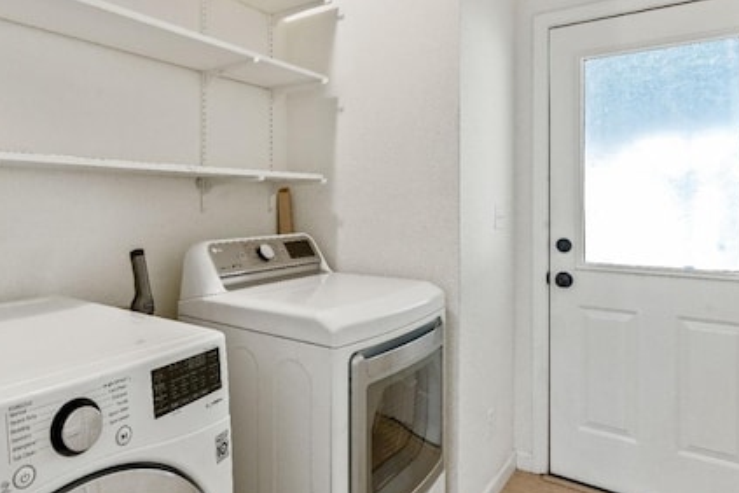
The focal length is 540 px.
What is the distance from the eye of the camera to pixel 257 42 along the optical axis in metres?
2.24

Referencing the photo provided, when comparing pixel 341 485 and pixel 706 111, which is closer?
pixel 341 485

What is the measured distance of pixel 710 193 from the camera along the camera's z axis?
228cm

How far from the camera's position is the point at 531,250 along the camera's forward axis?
2620 millimetres

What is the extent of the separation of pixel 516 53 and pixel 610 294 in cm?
119

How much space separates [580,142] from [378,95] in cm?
98

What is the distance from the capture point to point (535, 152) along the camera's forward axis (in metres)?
2.58

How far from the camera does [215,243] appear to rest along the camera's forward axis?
180cm

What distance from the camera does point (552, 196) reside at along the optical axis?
101 inches

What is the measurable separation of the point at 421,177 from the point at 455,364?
0.71 metres

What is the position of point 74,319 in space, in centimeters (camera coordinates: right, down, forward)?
(-72, 18, 124)

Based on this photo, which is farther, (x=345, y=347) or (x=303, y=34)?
(x=303, y=34)

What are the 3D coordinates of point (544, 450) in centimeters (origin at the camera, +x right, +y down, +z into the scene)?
(80, 94, 265)

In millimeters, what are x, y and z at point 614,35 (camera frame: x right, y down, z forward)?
(1041, -912, 2386)

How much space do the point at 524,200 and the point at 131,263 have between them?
5.90ft

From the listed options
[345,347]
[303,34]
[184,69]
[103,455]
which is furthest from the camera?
[303,34]

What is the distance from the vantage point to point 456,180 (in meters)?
2.00

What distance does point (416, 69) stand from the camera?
206 cm

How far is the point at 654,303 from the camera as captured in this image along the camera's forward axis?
7.87 ft

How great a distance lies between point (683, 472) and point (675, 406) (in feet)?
0.87

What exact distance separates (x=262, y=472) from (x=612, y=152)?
1943 mm

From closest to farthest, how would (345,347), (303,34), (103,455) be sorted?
(103,455), (345,347), (303,34)

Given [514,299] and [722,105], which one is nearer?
[722,105]
